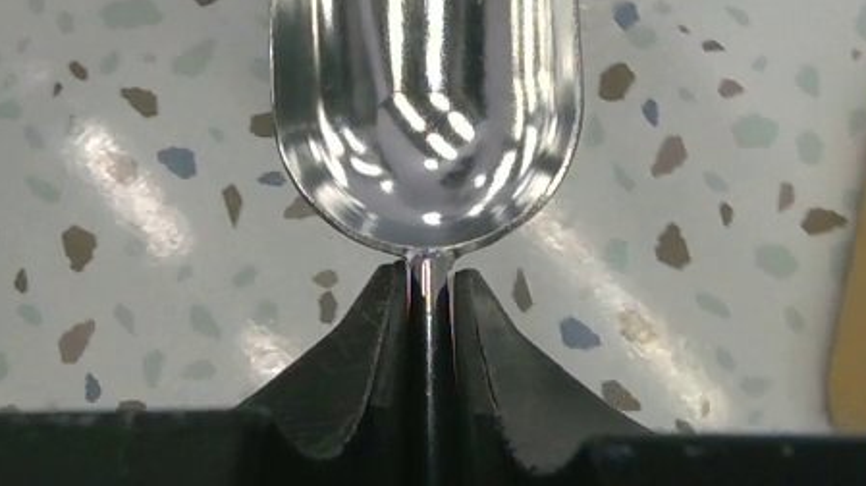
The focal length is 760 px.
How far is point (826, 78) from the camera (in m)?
0.34
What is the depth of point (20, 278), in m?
0.33
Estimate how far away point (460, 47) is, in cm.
13.4
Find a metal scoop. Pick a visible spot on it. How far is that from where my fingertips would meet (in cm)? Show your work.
Where the fingertips would meet: at (432, 282), depth ≈ 14.9 cm
Metal scoop: at (427, 10), depth ≈ 13.3 cm
Forward = object depth - fingertip depth = 13.3 - 14.9 = -1.6 cm
Right of the fingertips ≈ -0.1 cm
Down from the fingertips ≈ -5.0 cm
Straight-line distance = √(forward² + right² + down²) = √((-1.6)² + (-0.1)² + (-5.0)²) = 5.3 cm
